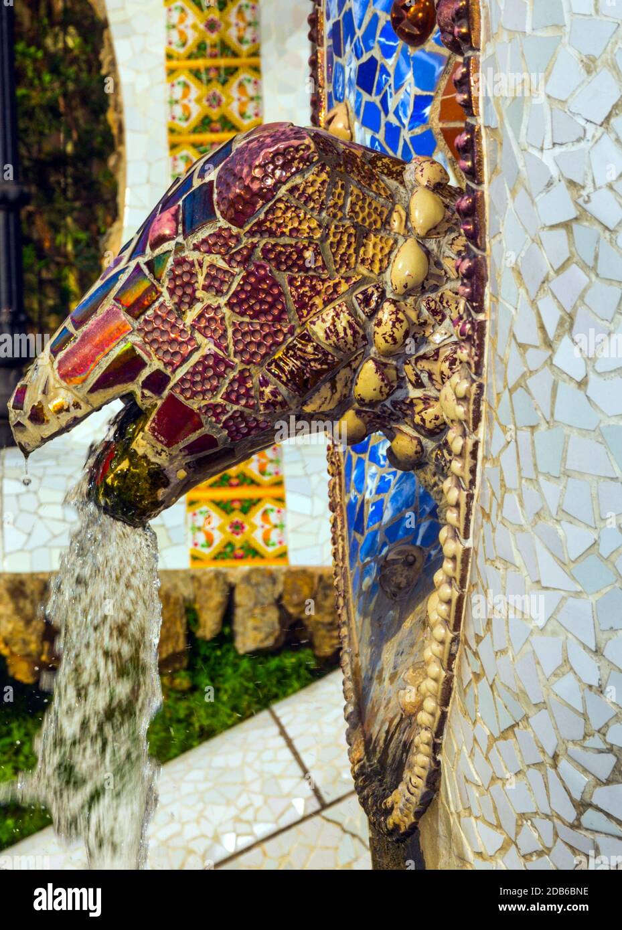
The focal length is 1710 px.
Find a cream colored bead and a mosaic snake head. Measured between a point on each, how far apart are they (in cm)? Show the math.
Cream colored bead: pixel (409, 267), depth: about 170.3 cm
Mosaic snake head: pixel (264, 317), depth: about 170.4 cm
Offset in the image plane: about 15.3 cm
Depth offset = 170.4 - 170.3 = 0.1 cm
Distance = sqrt(offset in the image plane^2 + depth offset^2) = sqrt(15.3^2 + 0.1^2) = 15.3 cm
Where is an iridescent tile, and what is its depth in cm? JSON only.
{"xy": [92, 345], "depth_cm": 172.8}
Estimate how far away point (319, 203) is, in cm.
169.2
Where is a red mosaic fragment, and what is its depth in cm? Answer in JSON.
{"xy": [260, 171], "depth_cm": 168.1}
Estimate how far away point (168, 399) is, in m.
1.726
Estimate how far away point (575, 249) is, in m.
1.494
